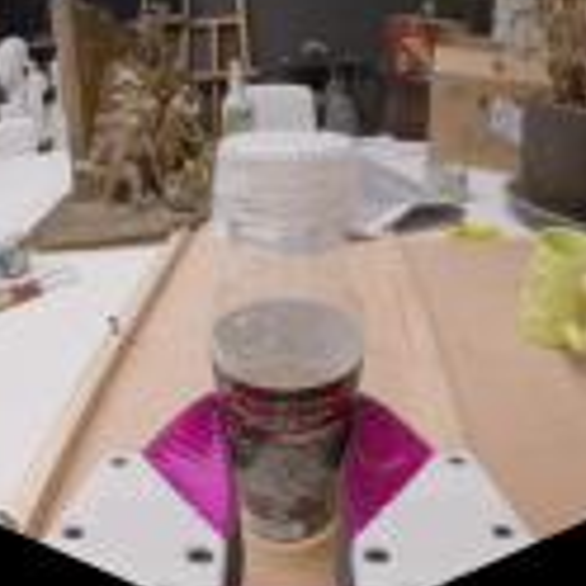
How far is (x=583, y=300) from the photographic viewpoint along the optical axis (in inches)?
12.19

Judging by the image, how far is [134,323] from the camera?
1.239 ft

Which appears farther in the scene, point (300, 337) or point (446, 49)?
point (446, 49)

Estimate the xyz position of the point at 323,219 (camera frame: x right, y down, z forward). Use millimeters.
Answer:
(7, -17, 93)

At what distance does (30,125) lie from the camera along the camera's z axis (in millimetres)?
1625

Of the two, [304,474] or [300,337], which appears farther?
[304,474]

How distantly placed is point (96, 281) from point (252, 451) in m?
0.419

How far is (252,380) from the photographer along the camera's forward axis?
0.353ft

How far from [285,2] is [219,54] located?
1.729ft

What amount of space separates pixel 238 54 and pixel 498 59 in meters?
1.915

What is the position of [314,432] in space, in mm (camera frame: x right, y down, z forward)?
(6, 41, 117)

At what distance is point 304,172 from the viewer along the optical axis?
0.285ft

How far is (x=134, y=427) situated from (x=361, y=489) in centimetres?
24.3

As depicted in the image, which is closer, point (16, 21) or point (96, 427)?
point (96, 427)

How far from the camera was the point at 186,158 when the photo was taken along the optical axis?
29.47 inches

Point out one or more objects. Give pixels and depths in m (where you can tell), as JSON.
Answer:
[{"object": "clear lidded jar", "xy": [285, 323]}, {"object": "yellow-green mug", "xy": [569, 290], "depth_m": 0.311}, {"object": "wooden table", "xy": [470, 394], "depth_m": 0.313}]

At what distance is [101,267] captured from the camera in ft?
1.638

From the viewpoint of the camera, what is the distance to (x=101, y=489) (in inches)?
3.37
